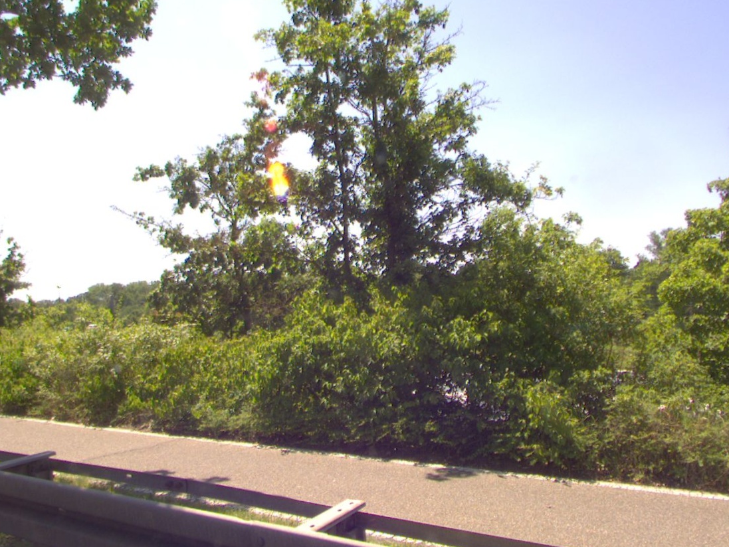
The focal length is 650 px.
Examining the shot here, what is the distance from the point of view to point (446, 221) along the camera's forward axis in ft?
31.6

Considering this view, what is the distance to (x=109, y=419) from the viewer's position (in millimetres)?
8522

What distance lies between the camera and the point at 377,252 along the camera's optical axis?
9.90 metres

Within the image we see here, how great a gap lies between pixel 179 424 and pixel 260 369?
1.20m

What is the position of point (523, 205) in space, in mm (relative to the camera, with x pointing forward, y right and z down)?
(7867, 1849, -754)

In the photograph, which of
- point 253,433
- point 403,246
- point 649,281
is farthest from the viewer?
point 403,246

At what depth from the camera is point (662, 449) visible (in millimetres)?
5246

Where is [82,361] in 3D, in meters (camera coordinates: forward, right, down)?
(9.52, -4.27, 1.27)

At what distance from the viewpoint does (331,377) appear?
7733 mm

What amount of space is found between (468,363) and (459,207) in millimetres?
3597

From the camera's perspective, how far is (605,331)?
6.88 m

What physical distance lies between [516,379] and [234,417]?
325 cm

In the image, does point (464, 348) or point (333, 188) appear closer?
point (464, 348)

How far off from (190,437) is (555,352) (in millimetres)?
4173

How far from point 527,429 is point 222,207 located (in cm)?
1254

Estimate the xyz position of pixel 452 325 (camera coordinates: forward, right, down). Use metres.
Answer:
(6.44, 0.85, 0.49)

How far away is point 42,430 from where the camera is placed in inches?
322

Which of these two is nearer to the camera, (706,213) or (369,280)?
(706,213)

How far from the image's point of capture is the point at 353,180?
993cm

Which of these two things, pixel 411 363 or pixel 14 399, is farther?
pixel 14 399

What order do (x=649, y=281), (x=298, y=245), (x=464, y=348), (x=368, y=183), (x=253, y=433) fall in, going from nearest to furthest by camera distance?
(x=464, y=348) < (x=649, y=281) < (x=253, y=433) < (x=368, y=183) < (x=298, y=245)

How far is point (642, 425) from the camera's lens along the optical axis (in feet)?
17.8

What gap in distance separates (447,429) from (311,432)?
4.97 ft
